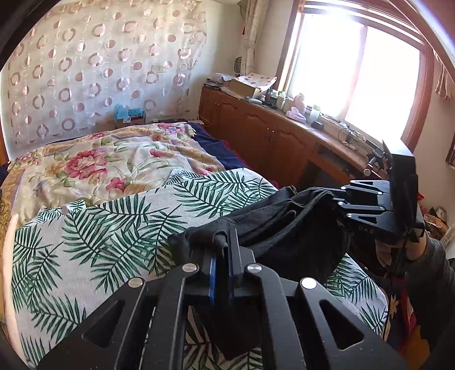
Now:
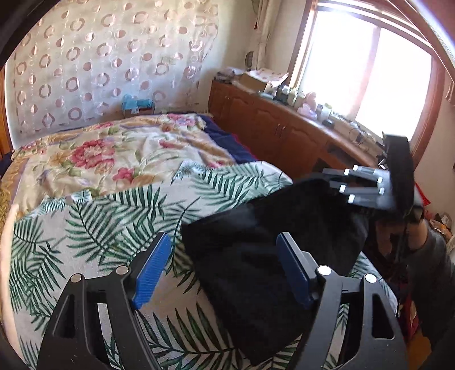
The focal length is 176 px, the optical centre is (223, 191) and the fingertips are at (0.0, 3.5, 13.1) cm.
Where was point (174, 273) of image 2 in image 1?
[156, 272]
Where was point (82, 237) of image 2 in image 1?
[76, 242]
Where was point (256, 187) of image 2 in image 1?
[235, 192]
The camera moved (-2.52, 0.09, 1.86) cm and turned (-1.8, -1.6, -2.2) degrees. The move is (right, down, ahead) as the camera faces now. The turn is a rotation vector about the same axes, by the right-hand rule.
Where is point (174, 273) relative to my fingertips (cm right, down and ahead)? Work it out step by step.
Match in image 1: (156, 272)
Lens distortion: too large to triangulate
Depth by eye ≈ 16.4 cm
Right of the camera ≈ -5.0 cm
Down from the camera ≈ 8.5 cm
From the fingertips = (right, down, depth) - fingertips = (-5.0, 8.5, 16.4) - (0.0, 3.5, 13.1) = (-5.0, 5.0, 3.3) cm
Is that point where the fingertips would close? no
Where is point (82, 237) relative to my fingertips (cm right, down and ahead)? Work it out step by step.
Match in image 1: (76, 242)
Lens distortion: too large to triangulate
Depth by eye ≈ 15.6 cm
Right of the camera ≈ -17.0 cm
Down from the camera ≈ 5.5 cm
From the fingertips = (right, down, depth) - fingertips = (-17.0, 5.5, 15.6) - (0.0, 3.5, 13.1) = (-17.0, 2.0, 2.5) cm
Is that point where the fingertips would close? no
